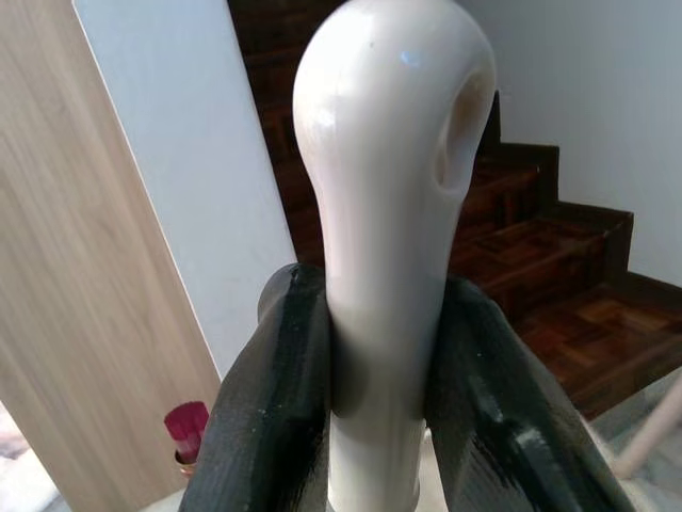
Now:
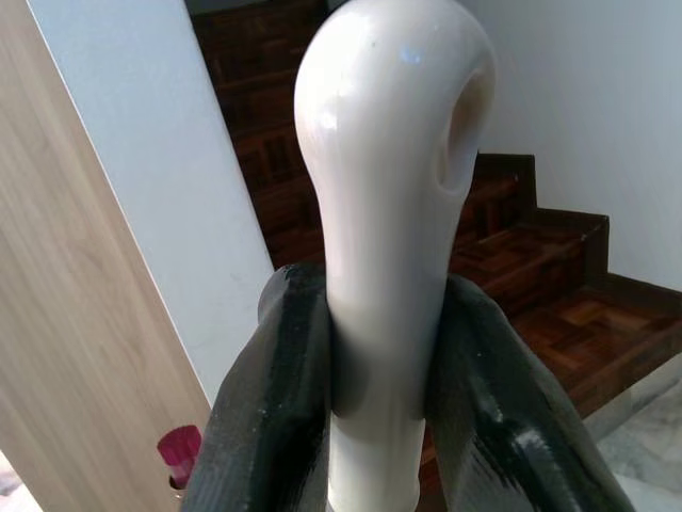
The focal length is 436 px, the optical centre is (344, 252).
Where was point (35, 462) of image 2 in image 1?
[43, 428]
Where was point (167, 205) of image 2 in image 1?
[188, 174]
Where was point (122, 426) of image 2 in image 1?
[128, 397]
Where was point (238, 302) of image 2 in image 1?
[255, 279]
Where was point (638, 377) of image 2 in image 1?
[654, 378]
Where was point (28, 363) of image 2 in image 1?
[38, 329]
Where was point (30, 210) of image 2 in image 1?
[44, 175]
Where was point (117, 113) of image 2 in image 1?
[141, 74]
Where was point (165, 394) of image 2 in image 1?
[173, 368]
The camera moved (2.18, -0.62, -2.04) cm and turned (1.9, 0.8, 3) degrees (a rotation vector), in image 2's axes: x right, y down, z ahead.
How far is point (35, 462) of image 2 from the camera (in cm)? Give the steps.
In image 1: (43, 428)
Lens distortion: small
Without the rotation = (43, 428) rotated by (-1.9, -0.8, -3) degrees = (40, 463)
Disparity in x = 40 - 35 = 5 px, too small to triangulate
Estimated depth ~ 94.1 cm
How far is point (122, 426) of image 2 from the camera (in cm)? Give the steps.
In image 1: (128, 397)
Lens distortion: small
Without the rotation = (128, 397) rotated by (-1.9, -0.8, -3) degrees = (126, 426)
Disparity in x = 126 - 122 = 4 px, too small to triangulate
Estimated depth ~ 99.2 cm
